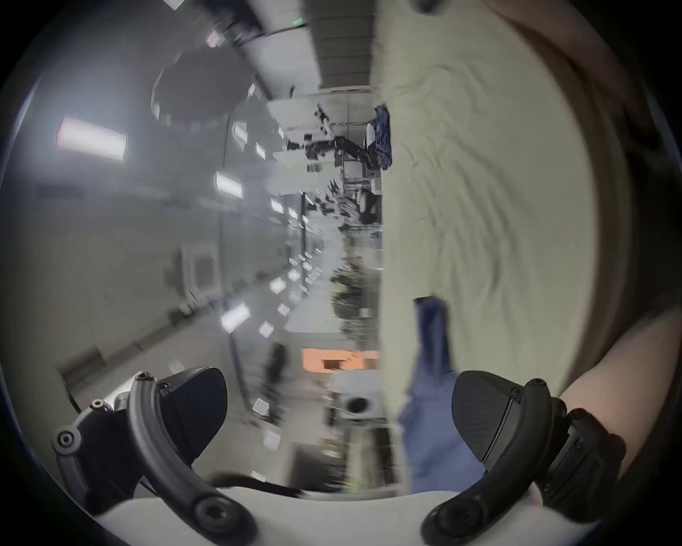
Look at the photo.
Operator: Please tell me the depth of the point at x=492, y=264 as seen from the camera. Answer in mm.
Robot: 216 mm
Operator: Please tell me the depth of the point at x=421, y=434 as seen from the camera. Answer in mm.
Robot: 365 mm
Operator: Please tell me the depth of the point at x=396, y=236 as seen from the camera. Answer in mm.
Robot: 640 mm
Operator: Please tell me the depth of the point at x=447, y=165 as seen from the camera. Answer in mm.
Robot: 292 mm
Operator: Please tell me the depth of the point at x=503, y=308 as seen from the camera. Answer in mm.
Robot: 195 mm
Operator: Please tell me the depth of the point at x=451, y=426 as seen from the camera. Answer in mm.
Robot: 264 mm
